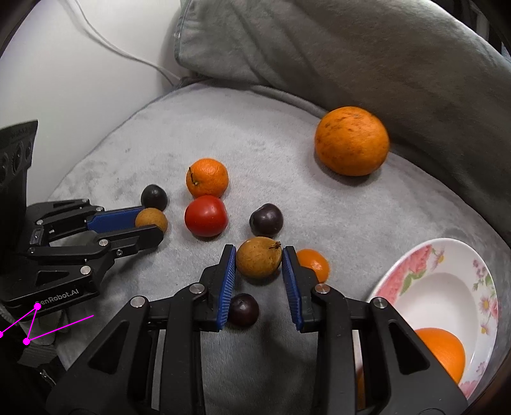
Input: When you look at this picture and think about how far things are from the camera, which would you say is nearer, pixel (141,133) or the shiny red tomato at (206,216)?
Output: The shiny red tomato at (206,216).
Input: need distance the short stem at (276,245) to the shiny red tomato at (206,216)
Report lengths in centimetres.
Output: 5.3 cm.
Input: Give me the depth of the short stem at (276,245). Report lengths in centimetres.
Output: 12.1 cm.
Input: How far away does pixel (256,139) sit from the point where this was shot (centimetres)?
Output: 21.2 cm.
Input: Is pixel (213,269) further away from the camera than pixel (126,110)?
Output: Nope.
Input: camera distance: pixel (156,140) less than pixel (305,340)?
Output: Nope.
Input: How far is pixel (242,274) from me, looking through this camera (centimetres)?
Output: 12.4 cm.
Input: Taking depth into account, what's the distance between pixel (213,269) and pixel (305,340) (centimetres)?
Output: 7.7 cm.
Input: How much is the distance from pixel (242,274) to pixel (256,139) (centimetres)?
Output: 14.7 cm.
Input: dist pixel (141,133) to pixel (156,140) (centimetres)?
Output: 4.8 cm.
